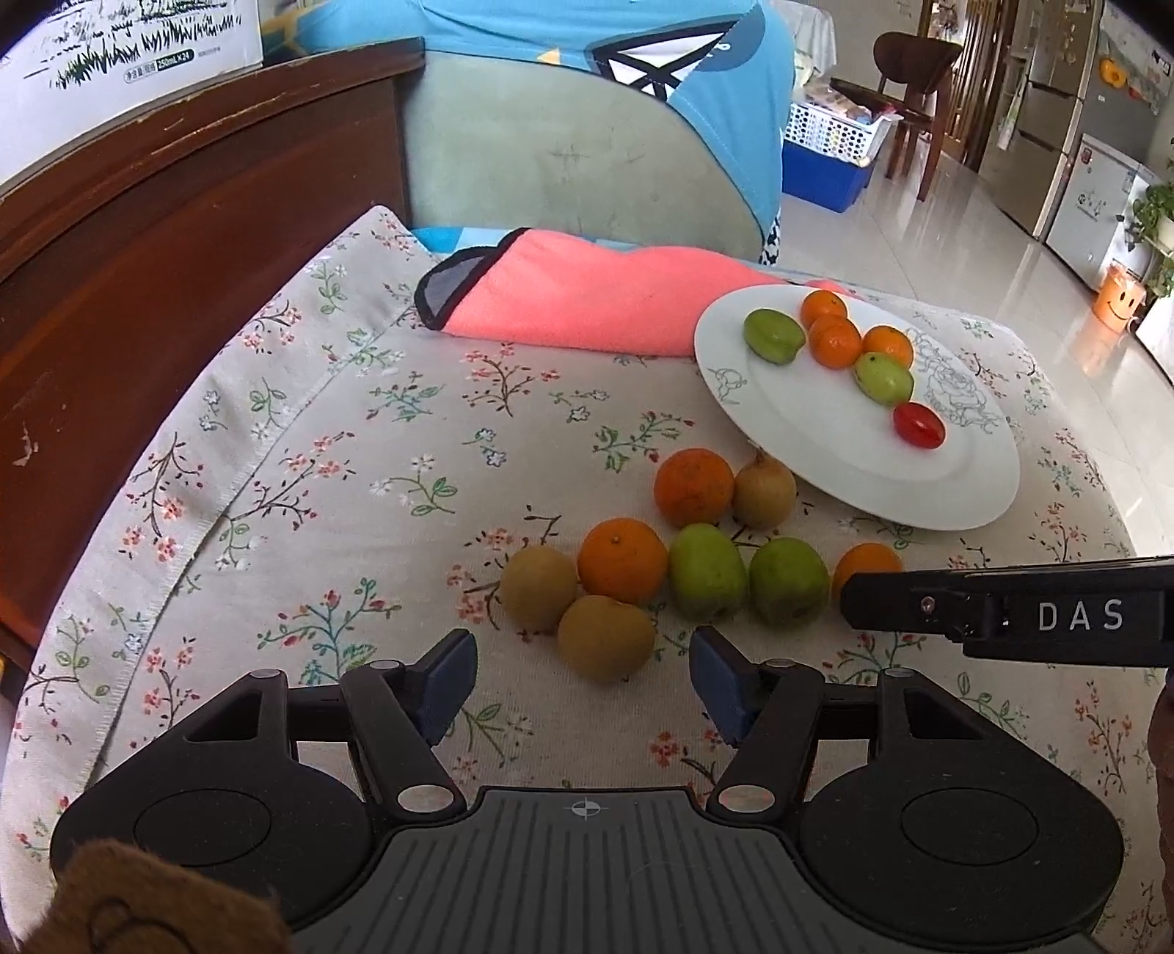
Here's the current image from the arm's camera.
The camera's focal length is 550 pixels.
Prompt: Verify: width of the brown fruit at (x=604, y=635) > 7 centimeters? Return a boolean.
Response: False

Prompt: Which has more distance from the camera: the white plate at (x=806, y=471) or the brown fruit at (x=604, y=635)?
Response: The white plate.

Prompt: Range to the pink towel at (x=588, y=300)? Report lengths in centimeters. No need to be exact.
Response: Around 29 centimeters.

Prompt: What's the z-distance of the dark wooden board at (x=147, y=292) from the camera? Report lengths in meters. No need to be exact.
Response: Around 0.18 meters.

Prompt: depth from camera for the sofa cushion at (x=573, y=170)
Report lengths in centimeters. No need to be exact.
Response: Around 39 centimeters.

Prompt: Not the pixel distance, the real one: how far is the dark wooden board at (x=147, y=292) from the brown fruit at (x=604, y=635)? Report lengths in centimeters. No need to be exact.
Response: Around 26 centimeters.

